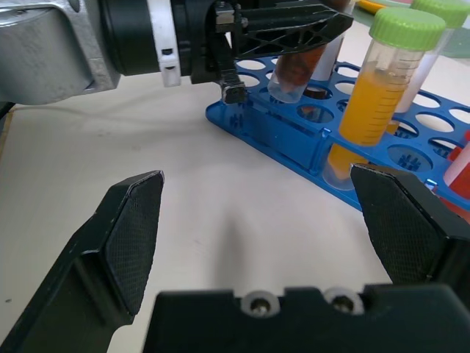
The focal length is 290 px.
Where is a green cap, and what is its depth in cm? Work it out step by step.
Pixel: (404, 29)
Edges: (374, 20), (440, 37)
Size in pixels = √((440 - 374)² + (37 - 20)²) = 68 px
Physical size ≈ 3.2 cm
Distance = focal length · physical size / size in pixels = 290 · 3.2 / 68 = 13.6 cm
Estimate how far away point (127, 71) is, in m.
0.160
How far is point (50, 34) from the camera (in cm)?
12.1
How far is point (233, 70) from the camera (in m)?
0.151
